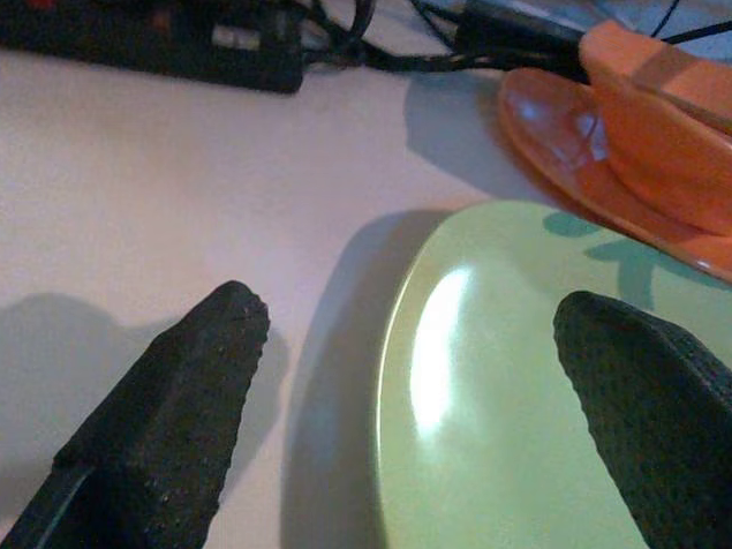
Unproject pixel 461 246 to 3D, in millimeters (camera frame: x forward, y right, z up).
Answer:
(183, 37, 11)

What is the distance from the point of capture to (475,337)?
159 millimetres

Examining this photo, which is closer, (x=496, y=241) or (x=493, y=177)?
(x=496, y=241)

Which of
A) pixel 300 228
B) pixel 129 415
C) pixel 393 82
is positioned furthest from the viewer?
pixel 393 82

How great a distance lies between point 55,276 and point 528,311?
16.1 centimetres

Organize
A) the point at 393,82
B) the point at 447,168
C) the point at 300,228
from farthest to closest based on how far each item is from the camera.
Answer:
1. the point at 393,82
2. the point at 447,168
3. the point at 300,228

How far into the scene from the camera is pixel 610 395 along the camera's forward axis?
0.270 ft

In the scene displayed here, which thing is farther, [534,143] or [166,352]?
[534,143]

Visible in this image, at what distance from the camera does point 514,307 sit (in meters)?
0.174

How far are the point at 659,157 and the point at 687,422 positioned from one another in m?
0.205

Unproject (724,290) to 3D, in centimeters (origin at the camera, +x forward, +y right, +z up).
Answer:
(22.3, 17.2, -0.7)

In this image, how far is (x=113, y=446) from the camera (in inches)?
2.25

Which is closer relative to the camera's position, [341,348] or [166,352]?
[166,352]

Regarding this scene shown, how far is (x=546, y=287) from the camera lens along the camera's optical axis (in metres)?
0.189

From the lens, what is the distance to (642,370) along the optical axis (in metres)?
0.073

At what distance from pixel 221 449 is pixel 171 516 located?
15 millimetres

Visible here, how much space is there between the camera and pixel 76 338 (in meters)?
0.133

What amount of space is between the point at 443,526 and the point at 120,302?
4.46 inches

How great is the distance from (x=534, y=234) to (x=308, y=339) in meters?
0.115

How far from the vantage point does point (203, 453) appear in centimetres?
6.9

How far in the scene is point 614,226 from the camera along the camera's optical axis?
0.791ft

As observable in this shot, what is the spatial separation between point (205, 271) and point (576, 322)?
12.0 cm

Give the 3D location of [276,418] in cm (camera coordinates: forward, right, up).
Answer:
(13.4, -2.6, -4.1)
